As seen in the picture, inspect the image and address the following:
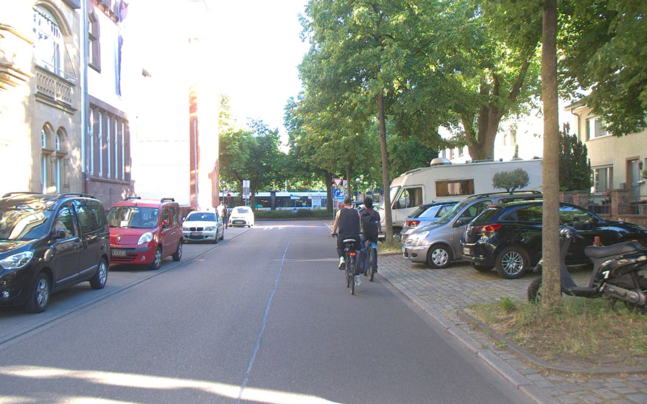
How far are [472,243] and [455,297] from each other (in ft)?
8.35

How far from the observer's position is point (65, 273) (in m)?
9.87

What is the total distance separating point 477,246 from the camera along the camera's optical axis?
12.2 meters

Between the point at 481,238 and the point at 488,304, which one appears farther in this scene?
the point at 481,238

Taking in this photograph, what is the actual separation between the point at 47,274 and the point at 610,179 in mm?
30410

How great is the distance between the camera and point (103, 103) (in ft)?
74.5

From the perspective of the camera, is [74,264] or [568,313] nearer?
[568,313]

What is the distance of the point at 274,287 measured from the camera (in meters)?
11.8

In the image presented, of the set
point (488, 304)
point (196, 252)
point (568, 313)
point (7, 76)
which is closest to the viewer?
point (568, 313)

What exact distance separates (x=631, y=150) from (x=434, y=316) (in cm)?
2548

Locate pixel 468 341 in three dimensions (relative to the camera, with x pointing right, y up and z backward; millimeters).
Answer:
(1708, -1571, -7006)

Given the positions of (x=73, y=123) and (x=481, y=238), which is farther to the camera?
(x=73, y=123)

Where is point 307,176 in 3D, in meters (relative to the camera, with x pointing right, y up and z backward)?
(-1.81, 2.74, -67.71)

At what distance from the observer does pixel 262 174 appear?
66993 mm

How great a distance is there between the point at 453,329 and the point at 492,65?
41.1 ft

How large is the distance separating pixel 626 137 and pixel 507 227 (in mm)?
21894

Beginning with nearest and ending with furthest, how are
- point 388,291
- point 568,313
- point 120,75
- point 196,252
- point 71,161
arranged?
point 568,313 → point 388,291 → point 71,161 → point 196,252 → point 120,75

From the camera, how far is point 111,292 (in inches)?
456

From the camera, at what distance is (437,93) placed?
1963 cm

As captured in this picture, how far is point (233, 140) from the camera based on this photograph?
55.0 metres

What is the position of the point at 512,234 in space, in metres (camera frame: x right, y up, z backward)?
(3.78, -0.62, -11.93)

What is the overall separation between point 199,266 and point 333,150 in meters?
17.0

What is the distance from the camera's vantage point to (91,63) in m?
22.1
